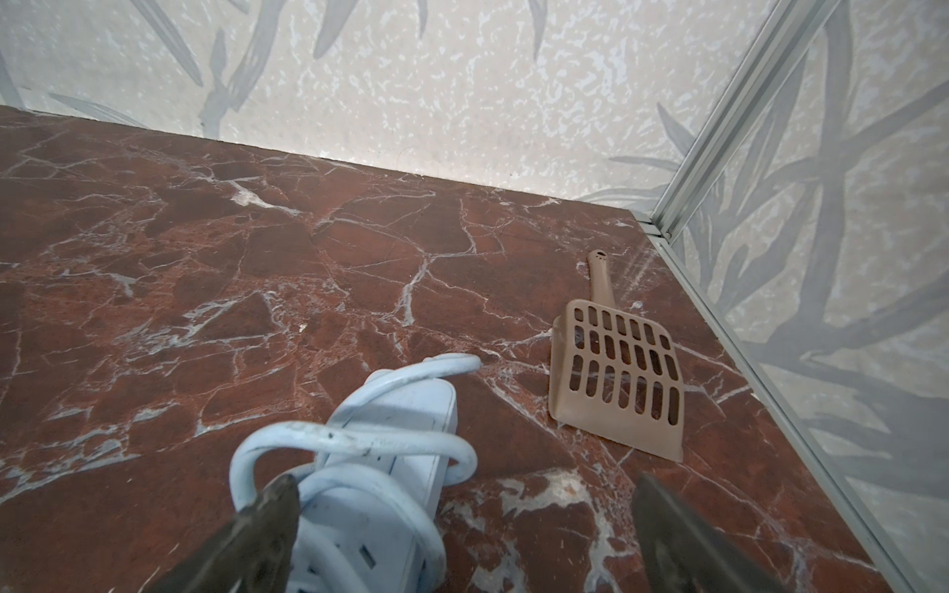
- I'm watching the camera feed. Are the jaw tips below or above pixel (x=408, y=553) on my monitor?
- above
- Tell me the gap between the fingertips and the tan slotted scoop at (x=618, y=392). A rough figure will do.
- 6 inches
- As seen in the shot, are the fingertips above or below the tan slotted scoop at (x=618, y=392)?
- below
